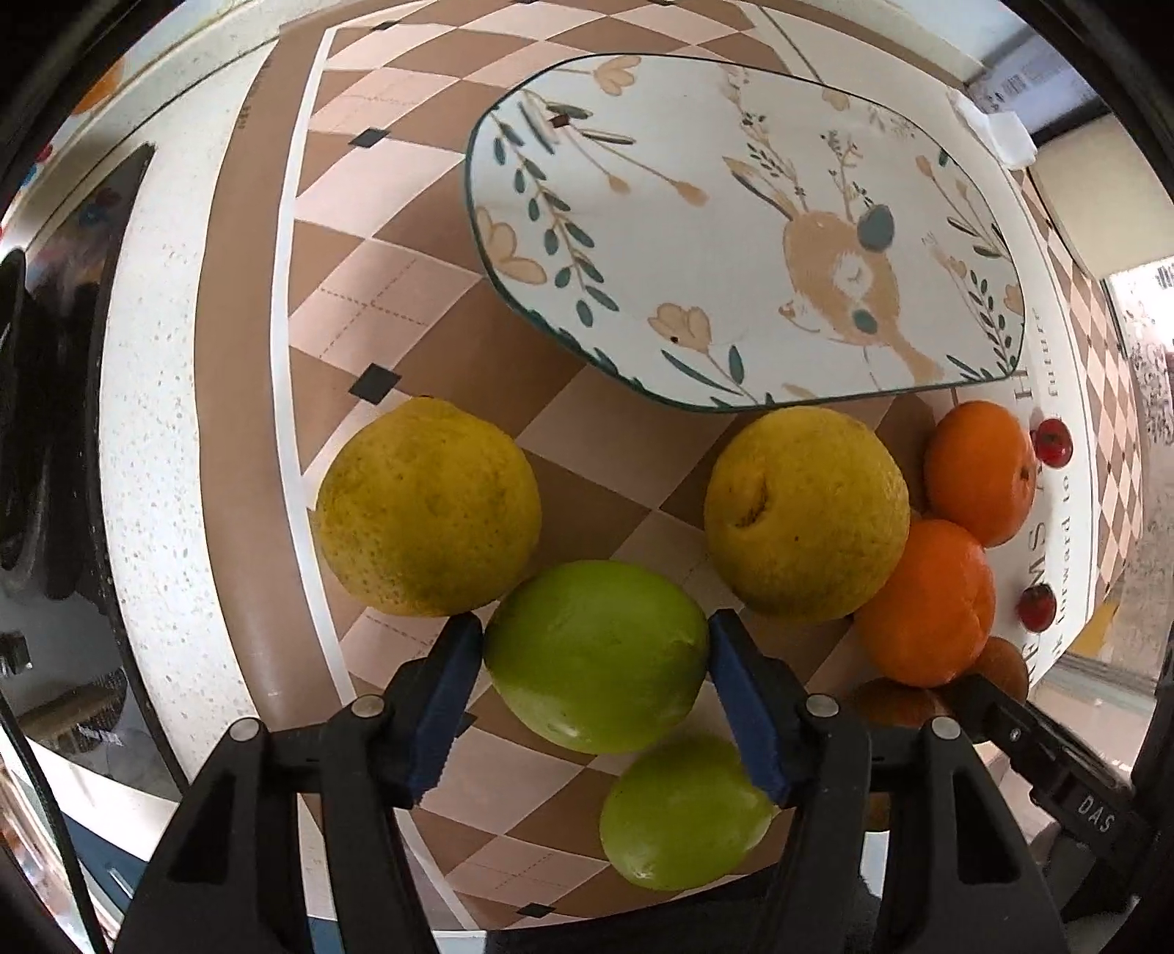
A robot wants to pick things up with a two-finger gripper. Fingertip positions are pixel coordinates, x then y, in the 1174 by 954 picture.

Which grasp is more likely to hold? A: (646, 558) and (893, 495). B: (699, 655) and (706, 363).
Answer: A

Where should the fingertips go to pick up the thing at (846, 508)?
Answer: [[768, 649], [797, 375]]

